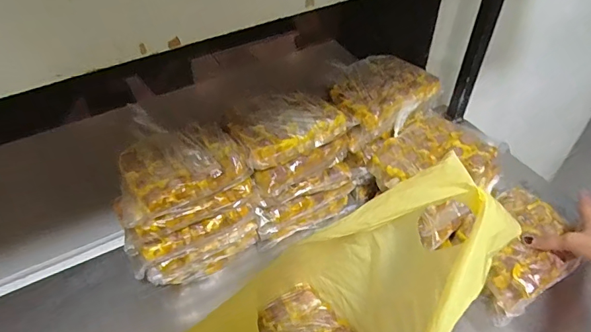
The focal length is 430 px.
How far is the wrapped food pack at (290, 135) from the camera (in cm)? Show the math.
Edges: (249, 161), (344, 113)
Actual size ≈ 14.4 cm
Size in the image = √((344 - 249)² + (161 - 113)²) = 106 px
Depth = focal length · actual size / size in the image = 430 · 14.4 / 106 = 58.4 cm
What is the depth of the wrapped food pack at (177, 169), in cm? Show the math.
Edges: (118, 206), (243, 152)
Actual size ≈ 16.9 cm
Size in the image = √((243 - 118)² + (206 - 152)²) = 136 px
Depth = focal length · actual size / size in the image = 430 · 16.9 / 136 = 53.4 cm
